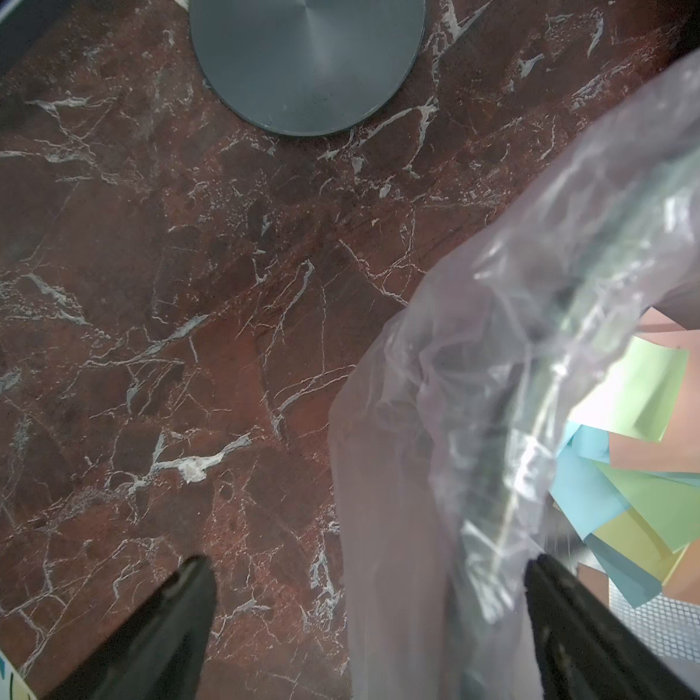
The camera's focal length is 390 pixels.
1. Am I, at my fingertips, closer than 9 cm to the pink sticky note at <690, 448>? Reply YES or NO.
NO
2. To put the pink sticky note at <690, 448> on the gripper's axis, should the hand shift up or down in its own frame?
down
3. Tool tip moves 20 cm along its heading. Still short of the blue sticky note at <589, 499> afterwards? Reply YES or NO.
NO
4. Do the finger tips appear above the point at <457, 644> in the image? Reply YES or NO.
YES
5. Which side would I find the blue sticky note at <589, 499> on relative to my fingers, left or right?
right
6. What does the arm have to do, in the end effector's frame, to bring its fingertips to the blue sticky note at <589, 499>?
right by 13.3 cm / down by 9.5 cm / forward by 11.0 cm
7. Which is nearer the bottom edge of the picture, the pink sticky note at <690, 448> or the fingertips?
the fingertips
